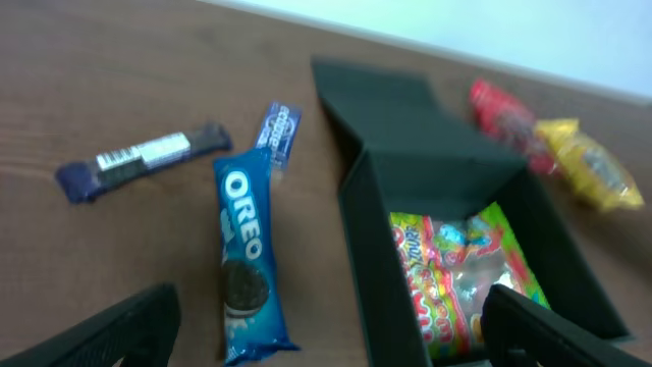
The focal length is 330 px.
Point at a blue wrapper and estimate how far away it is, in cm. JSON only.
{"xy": [279, 126], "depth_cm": 35.6}
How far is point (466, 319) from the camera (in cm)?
29.3
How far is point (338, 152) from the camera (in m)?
0.393
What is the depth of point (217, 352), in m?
0.241
